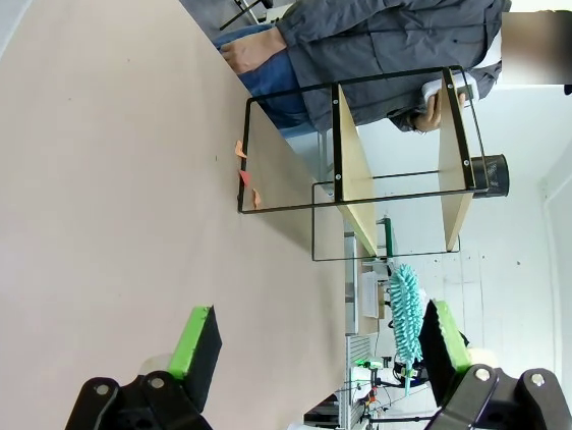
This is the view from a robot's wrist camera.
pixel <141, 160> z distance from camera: 35.4 cm
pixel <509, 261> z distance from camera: 320.5 cm
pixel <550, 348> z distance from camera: 276.1 cm
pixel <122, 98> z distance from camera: 32.7 cm
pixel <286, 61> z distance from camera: 73.6 cm
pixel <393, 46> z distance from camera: 70.2 cm
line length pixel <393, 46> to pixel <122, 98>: 59.2 cm
